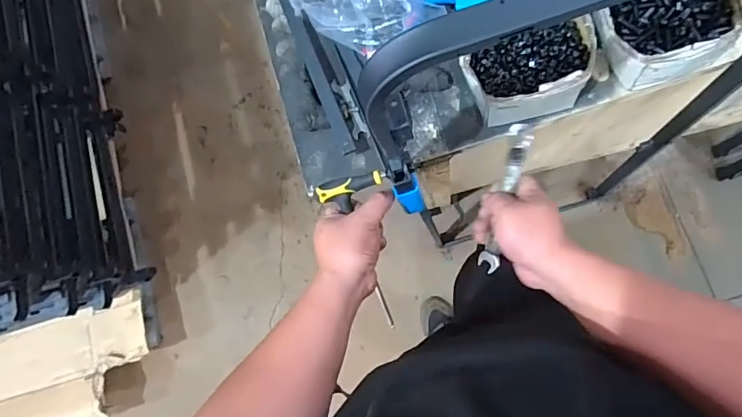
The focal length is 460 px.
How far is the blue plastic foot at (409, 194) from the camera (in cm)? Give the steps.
Opposite edges: (409, 174), (419, 213)
Physical size ≈ 4.8 cm
Size in the image = √((419 - 409)² + (213 - 174)²) = 40 px
Depth = focal length × physical size / size in the image = 460 × 4.8 / 40 = 55.2 cm
